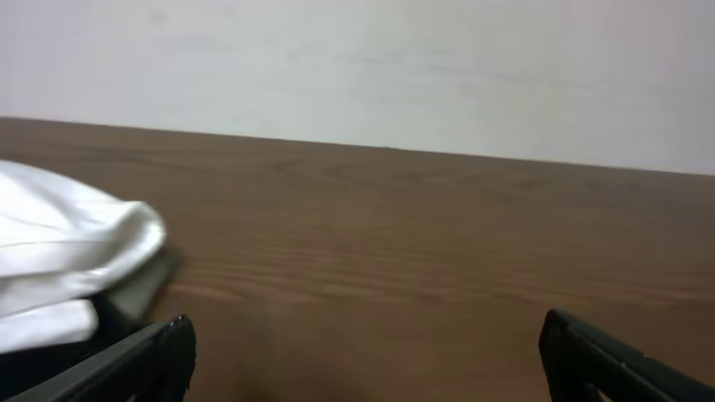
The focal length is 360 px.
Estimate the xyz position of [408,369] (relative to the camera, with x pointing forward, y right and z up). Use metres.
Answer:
(0.276, 0.036, -0.128)

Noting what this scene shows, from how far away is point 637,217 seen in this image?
54.4 centimetres

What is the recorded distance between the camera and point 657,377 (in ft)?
0.194

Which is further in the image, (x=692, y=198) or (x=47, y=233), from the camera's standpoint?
(x=692, y=198)

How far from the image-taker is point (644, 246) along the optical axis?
47.8 cm

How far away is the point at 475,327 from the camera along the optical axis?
1.048 ft

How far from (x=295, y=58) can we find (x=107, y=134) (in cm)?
29.9

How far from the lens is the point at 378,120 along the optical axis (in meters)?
0.598

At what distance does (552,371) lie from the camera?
0.080 metres

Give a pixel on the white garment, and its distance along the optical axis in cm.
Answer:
[56,262], 19.6 cm

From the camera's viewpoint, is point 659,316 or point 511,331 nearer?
point 511,331

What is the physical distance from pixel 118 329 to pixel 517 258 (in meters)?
0.380

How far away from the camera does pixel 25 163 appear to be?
1.429ft

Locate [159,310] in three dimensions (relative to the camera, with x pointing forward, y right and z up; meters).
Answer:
(0.286, -0.160, -0.087)

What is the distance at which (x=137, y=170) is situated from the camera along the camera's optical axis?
45.9 centimetres

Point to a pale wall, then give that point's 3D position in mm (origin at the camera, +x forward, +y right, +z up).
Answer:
[358,67], at (553, -4, 204)

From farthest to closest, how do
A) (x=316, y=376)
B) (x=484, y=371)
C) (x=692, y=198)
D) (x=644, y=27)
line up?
(x=692, y=198) > (x=644, y=27) > (x=484, y=371) > (x=316, y=376)

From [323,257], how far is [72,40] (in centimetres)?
47.4

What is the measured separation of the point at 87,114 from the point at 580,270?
2.335 feet
